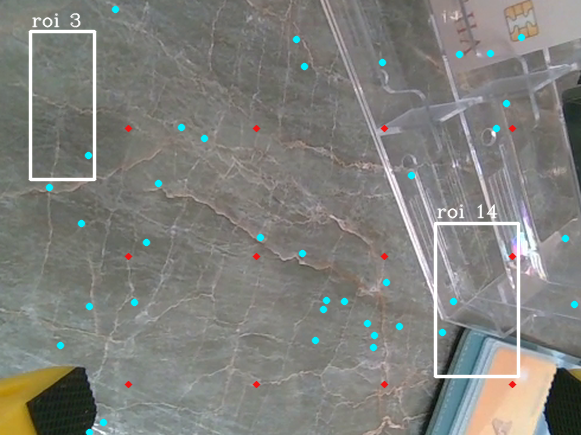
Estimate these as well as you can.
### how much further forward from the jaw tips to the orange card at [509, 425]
10.2 centimetres

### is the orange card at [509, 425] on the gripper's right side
yes

